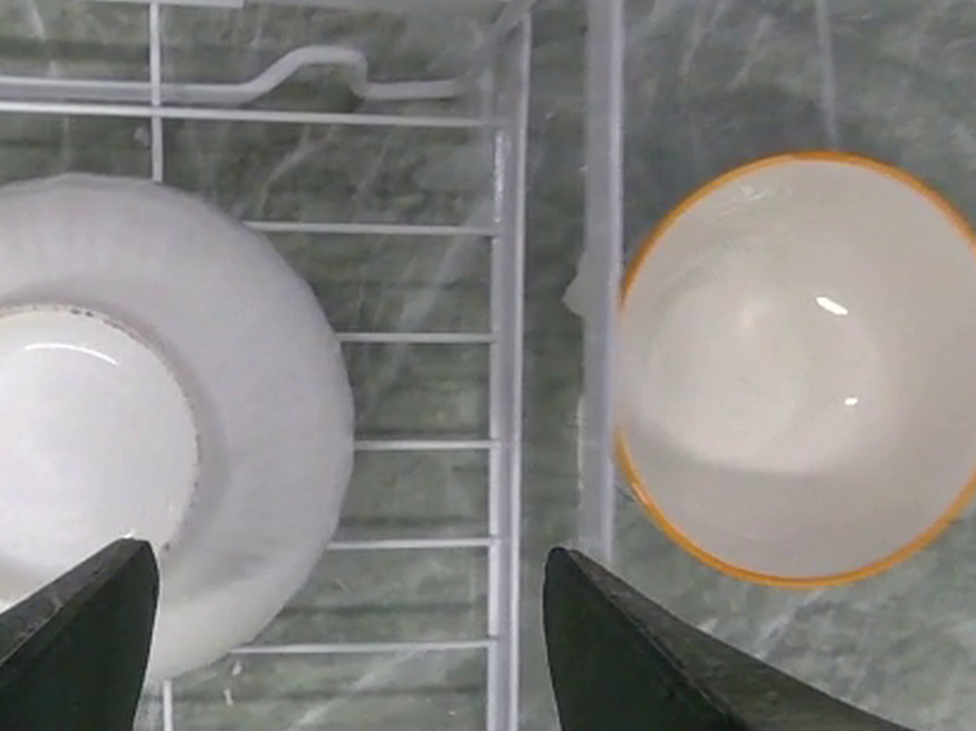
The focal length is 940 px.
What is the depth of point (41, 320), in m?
0.160
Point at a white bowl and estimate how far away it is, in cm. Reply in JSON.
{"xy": [817, 334], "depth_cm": 28.1}
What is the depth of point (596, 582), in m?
0.125
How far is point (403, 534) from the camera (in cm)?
28.5
